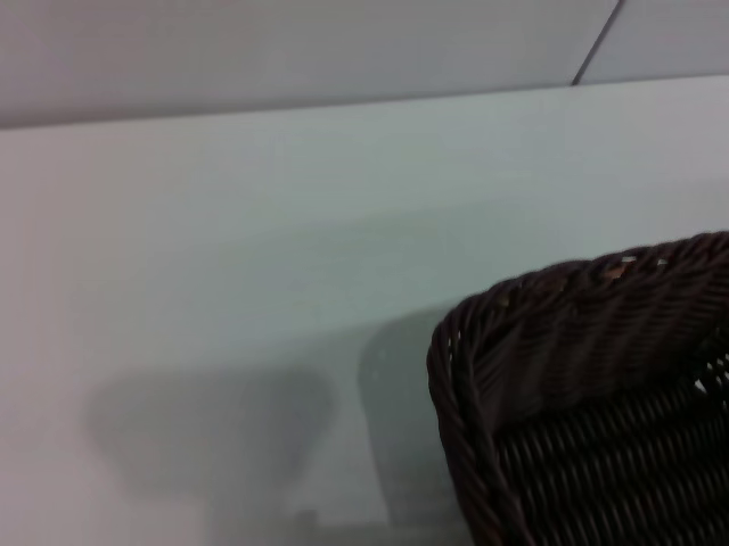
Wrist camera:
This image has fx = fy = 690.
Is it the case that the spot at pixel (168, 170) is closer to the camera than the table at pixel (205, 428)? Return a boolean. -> False
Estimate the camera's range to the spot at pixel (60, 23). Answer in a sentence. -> As far as I can tell, the spot at pixel (60, 23) is 37.9 centimetres from the camera.
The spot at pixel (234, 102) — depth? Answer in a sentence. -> In this image, the depth of the spot at pixel (234, 102) is roughly 46.3 centimetres.
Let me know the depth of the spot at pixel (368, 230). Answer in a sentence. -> The spot at pixel (368, 230) is at a depth of 42.3 centimetres.
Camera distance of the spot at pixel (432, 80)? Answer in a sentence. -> As far as I can tell, the spot at pixel (432, 80) is 49.4 centimetres from the camera.
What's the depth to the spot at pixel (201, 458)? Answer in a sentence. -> The distance between the lens and the spot at pixel (201, 458) is 33.5 centimetres.
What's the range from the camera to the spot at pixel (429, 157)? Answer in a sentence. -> The distance from the camera to the spot at pixel (429, 157) is 46.3 centimetres.
